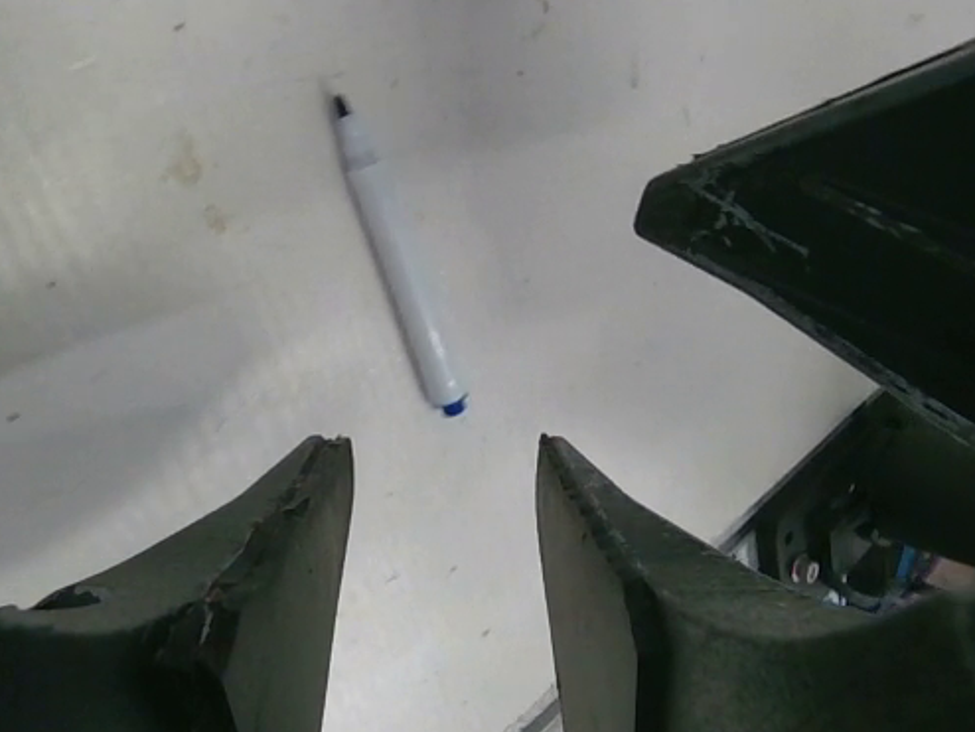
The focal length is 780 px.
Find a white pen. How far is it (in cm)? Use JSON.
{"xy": [368, 174], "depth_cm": 19.2}
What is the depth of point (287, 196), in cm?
18.0
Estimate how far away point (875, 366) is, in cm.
13.4
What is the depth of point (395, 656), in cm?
22.4
